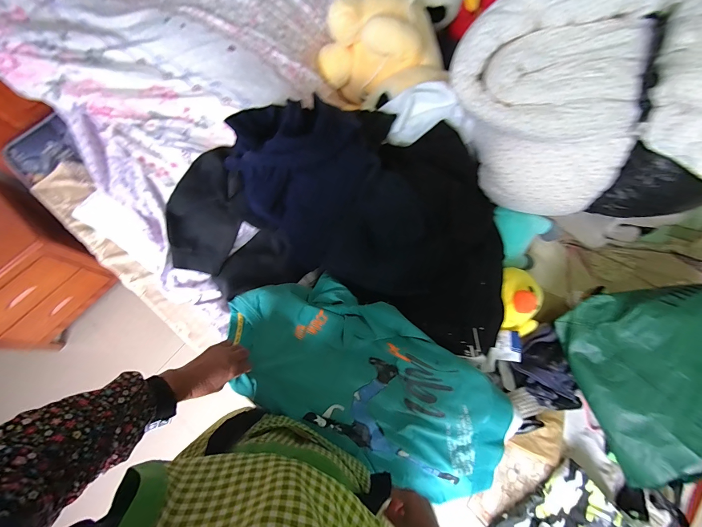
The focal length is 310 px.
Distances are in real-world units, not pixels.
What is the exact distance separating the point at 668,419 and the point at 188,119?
3.711 ft

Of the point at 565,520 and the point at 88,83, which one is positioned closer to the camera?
the point at 565,520

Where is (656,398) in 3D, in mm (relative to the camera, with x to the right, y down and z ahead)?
(560, 246, 562)

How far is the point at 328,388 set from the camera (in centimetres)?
70.0

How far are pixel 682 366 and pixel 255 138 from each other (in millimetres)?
858

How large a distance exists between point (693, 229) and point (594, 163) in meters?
0.557

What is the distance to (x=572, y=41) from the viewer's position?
514mm

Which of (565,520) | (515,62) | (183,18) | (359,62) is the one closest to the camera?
(515,62)

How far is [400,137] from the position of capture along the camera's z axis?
2.267 feet

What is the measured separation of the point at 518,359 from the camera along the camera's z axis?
2.174 ft

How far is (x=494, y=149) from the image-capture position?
64.3 cm

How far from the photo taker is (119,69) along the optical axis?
70.5 cm

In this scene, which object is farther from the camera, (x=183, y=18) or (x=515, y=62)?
(x=183, y=18)

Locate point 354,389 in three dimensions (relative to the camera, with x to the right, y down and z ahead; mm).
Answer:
(9, 283, 691)

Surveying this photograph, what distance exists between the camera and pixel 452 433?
62.0cm

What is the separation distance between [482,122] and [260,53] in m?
0.522

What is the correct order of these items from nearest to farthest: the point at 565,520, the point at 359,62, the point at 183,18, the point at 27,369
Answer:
the point at 565,520
the point at 183,18
the point at 359,62
the point at 27,369

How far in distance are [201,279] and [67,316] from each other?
802 mm

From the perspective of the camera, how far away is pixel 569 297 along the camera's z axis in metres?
0.771

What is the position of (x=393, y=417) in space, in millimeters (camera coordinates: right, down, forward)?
(91, 324, 648)

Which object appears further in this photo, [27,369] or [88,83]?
[27,369]

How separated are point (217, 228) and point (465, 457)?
73.4 centimetres

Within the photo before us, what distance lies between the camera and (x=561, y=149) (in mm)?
571
